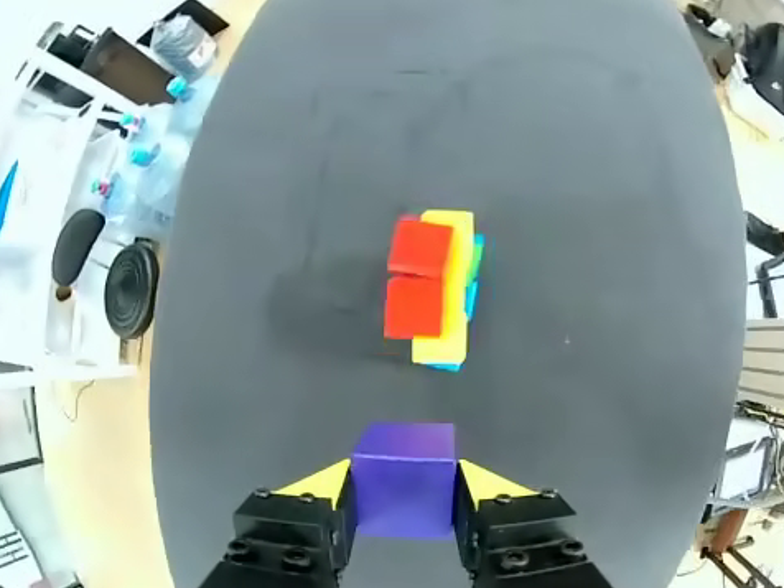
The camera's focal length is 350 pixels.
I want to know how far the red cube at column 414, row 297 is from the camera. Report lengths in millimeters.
179 millimeters
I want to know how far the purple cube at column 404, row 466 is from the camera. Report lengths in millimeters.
91 millimeters
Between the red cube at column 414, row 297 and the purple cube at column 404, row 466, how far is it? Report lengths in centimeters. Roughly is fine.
10 centimeters
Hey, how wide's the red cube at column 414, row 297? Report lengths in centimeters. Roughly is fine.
3 centimeters
